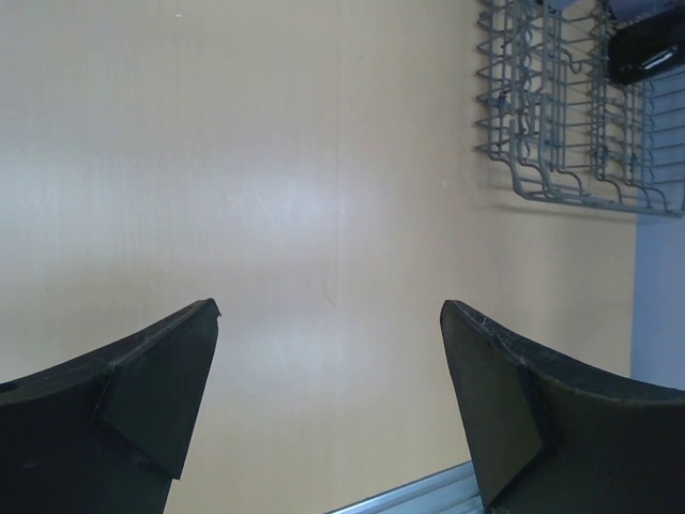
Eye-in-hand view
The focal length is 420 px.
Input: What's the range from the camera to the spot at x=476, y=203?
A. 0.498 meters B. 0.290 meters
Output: A
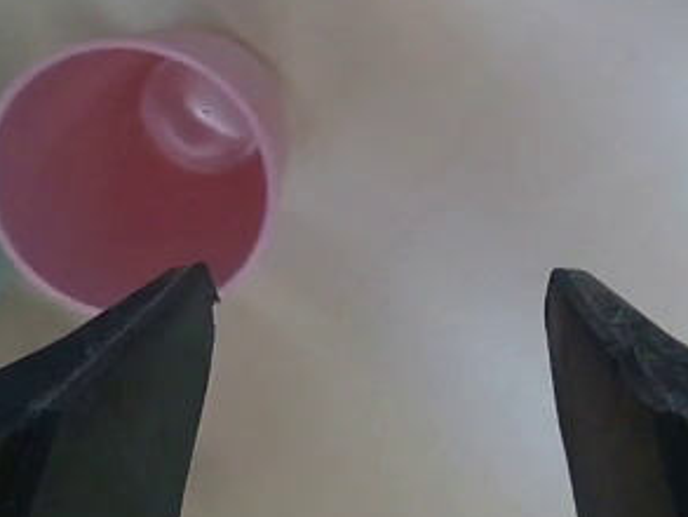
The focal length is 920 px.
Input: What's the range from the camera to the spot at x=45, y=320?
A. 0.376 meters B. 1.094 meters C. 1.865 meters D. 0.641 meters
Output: A
